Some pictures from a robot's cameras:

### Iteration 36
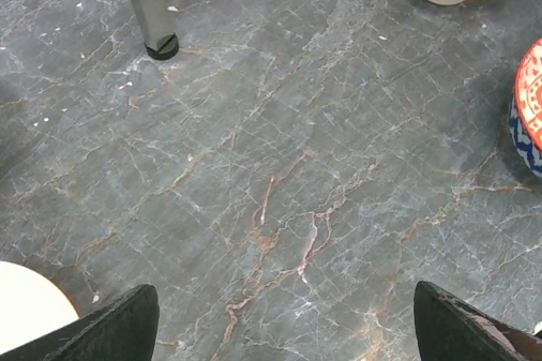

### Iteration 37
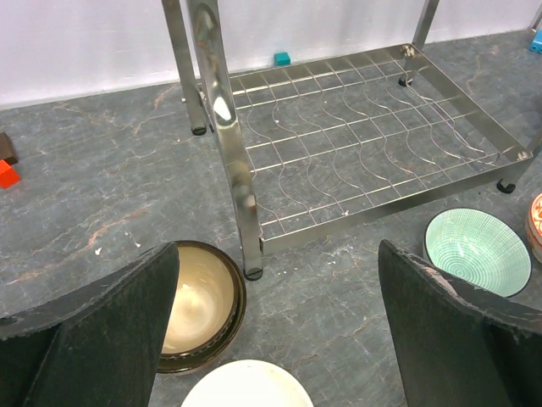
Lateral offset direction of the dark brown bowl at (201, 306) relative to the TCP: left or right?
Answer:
left
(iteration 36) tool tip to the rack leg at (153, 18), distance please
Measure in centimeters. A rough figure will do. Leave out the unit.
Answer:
24
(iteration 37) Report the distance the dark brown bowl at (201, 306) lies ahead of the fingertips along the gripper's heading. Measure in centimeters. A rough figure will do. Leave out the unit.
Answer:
8
